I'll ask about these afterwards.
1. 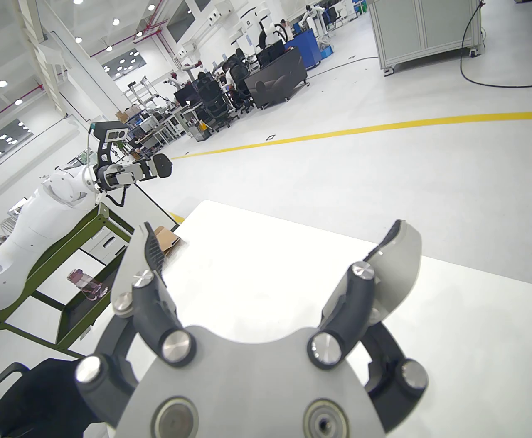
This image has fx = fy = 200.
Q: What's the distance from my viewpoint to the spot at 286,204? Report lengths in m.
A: around 1.57 m
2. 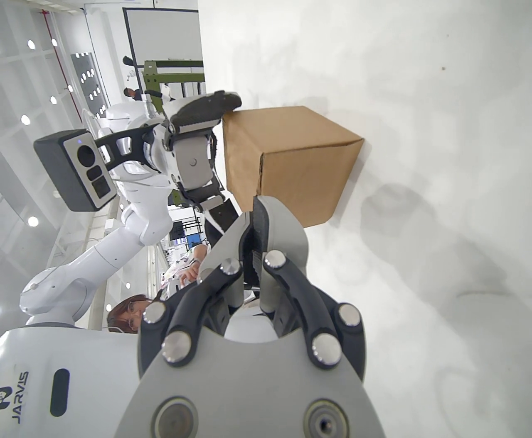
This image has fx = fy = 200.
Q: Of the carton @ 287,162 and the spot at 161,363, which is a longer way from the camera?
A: the carton @ 287,162
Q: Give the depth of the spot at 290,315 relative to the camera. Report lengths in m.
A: around 0.08 m
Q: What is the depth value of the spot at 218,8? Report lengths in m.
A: around 0.32 m
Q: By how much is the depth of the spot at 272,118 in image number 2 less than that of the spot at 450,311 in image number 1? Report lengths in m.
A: 0.08 m
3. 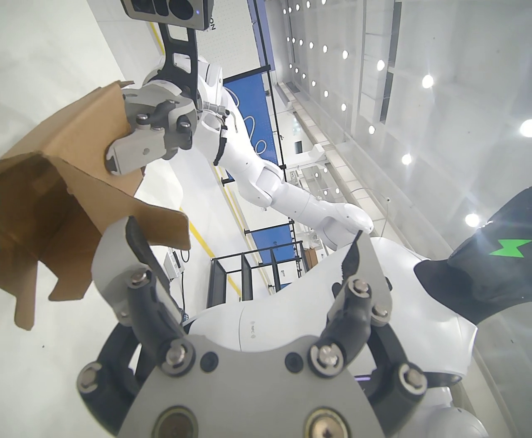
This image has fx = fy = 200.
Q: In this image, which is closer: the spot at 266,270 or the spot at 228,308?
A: the spot at 228,308
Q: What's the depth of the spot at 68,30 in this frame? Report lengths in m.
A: around 0.31 m
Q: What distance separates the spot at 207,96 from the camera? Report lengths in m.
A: around 0.26 m
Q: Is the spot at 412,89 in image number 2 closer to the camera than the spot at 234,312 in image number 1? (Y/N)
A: Y
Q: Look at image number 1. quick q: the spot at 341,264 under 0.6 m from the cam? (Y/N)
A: Y
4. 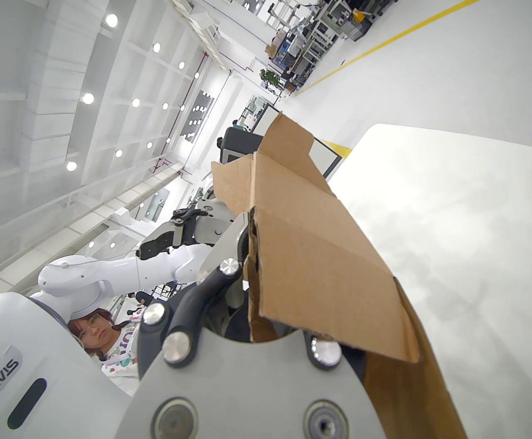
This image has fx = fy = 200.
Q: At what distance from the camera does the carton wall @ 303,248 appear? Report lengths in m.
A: around 0.08 m
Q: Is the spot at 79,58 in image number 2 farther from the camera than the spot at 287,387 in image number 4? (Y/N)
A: Y
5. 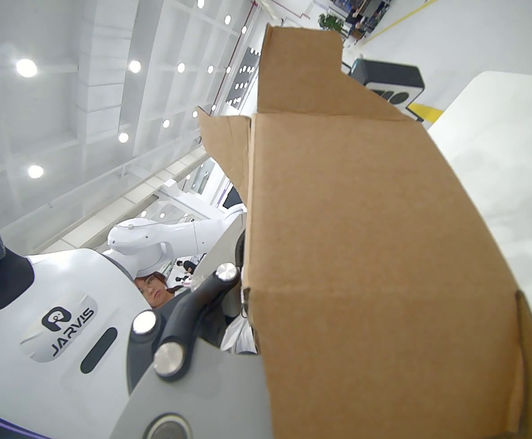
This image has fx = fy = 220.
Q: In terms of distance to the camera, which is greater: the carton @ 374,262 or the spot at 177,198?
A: the spot at 177,198
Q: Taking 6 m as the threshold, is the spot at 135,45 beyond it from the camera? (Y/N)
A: N
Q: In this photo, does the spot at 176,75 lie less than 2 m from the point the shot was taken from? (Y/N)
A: N
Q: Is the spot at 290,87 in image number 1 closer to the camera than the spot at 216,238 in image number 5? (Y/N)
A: N
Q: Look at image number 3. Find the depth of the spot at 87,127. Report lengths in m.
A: around 0.10 m
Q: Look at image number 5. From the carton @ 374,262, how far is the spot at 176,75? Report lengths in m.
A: around 5.91 m
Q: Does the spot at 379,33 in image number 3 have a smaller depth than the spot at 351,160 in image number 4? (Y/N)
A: N
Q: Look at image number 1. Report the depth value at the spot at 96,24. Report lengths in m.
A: around 4.01 m
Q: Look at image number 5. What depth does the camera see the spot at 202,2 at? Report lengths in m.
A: around 3.70 m
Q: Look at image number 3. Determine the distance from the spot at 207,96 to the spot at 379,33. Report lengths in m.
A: around 5.26 m
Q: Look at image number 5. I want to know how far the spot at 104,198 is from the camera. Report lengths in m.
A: around 4.62 m
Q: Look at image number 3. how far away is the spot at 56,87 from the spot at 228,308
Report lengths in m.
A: around 0.58 m
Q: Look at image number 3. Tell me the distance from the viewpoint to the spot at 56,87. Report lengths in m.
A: around 0.29 m
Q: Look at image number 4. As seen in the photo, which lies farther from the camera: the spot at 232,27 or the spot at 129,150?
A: the spot at 129,150
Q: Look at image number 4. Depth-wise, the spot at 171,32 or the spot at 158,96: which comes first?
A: the spot at 171,32
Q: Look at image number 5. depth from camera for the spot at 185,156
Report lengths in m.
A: around 6.29 m
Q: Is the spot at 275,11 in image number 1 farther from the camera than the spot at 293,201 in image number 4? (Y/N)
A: Y
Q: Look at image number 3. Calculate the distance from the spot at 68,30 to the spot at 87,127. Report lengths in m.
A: around 0.45 m
